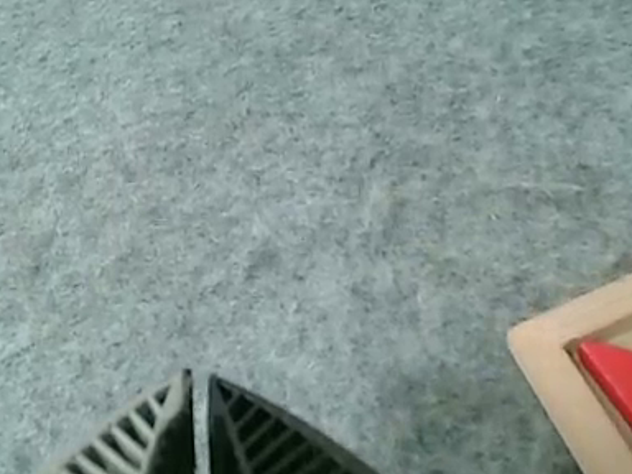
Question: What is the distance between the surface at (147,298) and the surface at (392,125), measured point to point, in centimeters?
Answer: 9.8

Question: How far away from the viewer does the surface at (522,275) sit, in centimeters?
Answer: 20.4

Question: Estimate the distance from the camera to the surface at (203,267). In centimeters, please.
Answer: 23.7

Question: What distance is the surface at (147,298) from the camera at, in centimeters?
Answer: 23.6

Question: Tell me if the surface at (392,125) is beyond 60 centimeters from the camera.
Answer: no

